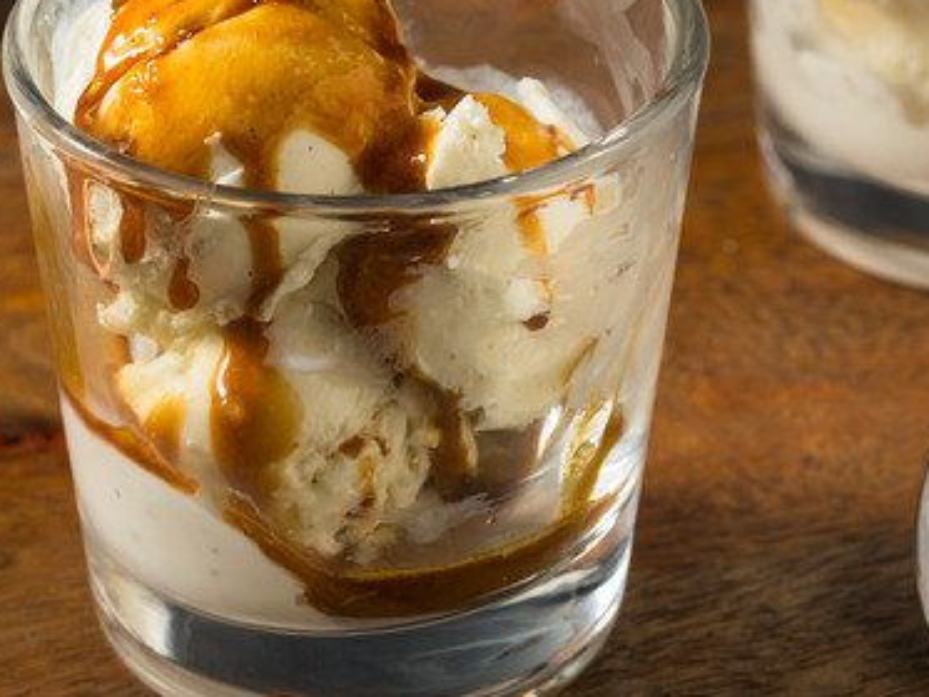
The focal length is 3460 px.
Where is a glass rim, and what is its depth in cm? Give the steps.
Pixel: (374, 205)
Opposite edges: (6, 80), (708, 46)
Apparent size = sqrt((708 - 6)^2 + (80 - 46)^2) = 703 px
True size ≈ 8.1 cm
Distance = focal length * true size / apparent size = 3460 * 8.1 / 703 = 39.9 cm
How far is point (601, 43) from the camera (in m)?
0.438
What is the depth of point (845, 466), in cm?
48.4
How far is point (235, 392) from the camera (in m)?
0.398
